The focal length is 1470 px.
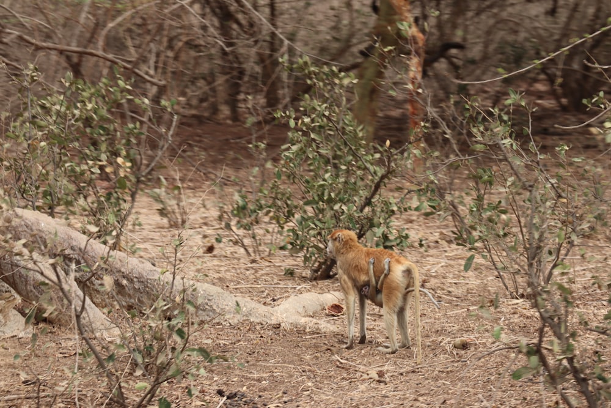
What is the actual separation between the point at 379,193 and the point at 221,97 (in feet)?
38.4

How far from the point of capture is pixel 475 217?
37.2 ft

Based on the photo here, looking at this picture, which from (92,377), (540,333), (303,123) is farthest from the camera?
(303,123)

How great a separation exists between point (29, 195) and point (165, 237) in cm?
298

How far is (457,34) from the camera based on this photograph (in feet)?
77.9

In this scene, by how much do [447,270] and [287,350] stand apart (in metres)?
4.71

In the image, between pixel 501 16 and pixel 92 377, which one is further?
pixel 501 16

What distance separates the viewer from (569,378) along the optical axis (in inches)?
326

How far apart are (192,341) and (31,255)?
3.40 metres

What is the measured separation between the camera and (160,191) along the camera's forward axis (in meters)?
12.7

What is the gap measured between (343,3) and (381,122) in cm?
270

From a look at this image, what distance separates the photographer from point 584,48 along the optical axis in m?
23.6

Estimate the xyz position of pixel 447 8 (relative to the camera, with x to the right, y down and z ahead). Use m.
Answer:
(2.34, -3.22, 24.31)

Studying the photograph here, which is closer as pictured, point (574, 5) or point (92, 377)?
point (92, 377)

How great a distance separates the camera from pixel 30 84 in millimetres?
13109

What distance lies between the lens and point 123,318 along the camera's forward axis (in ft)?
36.9

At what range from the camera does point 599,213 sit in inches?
363

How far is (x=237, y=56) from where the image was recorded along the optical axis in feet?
78.7

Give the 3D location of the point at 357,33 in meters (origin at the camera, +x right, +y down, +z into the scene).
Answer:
(0.87, -2.86, 24.83)

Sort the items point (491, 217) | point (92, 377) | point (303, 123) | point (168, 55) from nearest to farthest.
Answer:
point (92, 377) → point (491, 217) → point (303, 123) → point (168, 55)

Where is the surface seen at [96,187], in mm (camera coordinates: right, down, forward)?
(-2034, -160, 14320)

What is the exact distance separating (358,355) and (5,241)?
3748 millimetres

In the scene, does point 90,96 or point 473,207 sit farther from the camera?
point 90,96
